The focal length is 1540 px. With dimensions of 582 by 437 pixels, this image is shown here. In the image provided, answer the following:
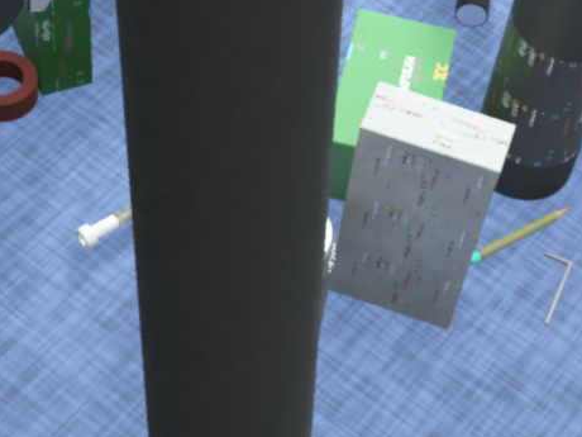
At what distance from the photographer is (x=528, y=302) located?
1053 millimetres

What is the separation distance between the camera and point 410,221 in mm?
954

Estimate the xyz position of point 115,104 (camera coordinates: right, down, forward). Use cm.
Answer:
(-12.7, -8.2, 112.0)

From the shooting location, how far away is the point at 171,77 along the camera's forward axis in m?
0.39

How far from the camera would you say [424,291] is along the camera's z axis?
1008 millimetres

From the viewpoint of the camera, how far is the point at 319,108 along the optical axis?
41.0cm

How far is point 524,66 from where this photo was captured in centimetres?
100.1

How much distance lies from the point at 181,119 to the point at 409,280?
618mm

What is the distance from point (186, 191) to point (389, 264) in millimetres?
587

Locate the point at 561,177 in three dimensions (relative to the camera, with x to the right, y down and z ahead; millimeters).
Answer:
(192, -29, 1093)

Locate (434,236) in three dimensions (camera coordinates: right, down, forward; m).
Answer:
(0.089, 0.011, 0.958)

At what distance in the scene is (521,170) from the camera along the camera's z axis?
3.528 ft

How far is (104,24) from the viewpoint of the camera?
3.815 feet

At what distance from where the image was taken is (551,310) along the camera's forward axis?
1.05m
